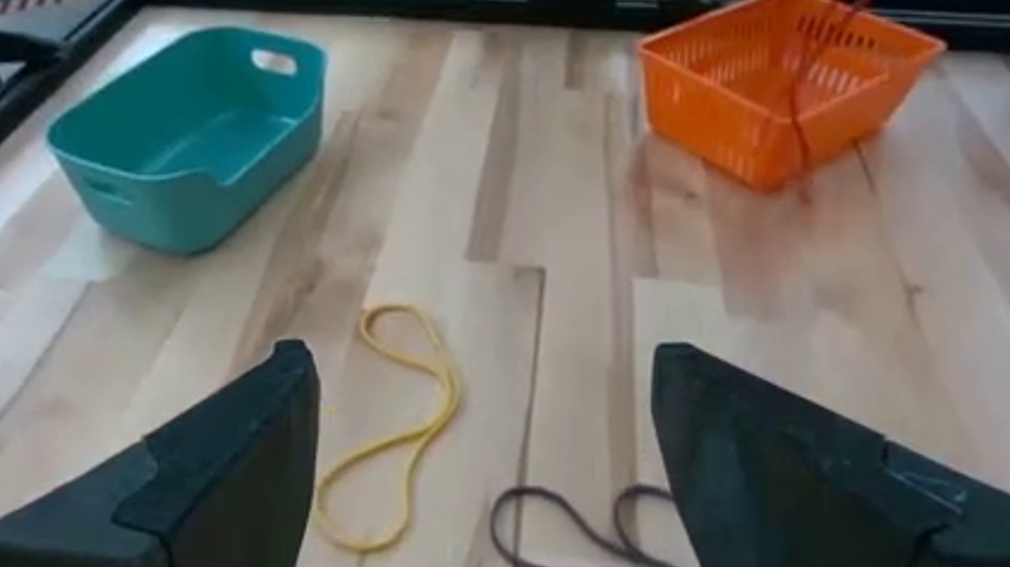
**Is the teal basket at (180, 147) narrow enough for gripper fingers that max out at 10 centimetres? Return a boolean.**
False

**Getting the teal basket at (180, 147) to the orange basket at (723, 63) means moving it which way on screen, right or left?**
Right.

